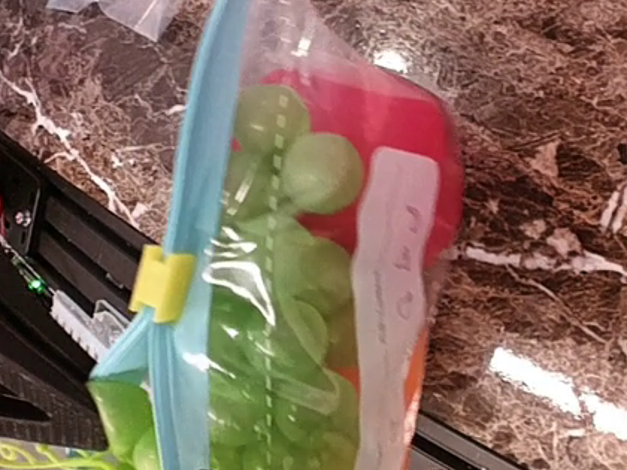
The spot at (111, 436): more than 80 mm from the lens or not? yes
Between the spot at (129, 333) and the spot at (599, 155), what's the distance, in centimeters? approx. 18.3 cm
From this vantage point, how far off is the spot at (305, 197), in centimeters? approx. 10.7 cm
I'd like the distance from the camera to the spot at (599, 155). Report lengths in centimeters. approx. 18.3 cm
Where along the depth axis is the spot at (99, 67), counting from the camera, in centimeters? approx. 33.2 cm
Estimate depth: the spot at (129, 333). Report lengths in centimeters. approx. 10.4 cm
